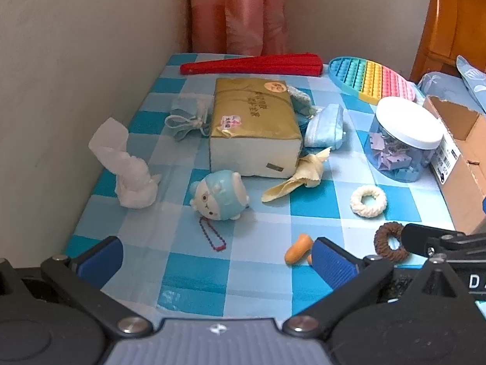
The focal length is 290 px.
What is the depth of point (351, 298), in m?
0.07
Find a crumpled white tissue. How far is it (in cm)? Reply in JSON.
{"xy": [127, 166], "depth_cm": 27.0}
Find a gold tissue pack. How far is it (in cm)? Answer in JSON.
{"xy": [252, 127], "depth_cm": 29.4}
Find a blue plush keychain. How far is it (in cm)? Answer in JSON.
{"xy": [218, 196], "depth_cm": 25.7}
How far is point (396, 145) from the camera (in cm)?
30.2
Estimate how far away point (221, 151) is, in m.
0.30
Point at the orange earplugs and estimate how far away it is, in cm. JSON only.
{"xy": [297, 249], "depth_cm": 24.7}
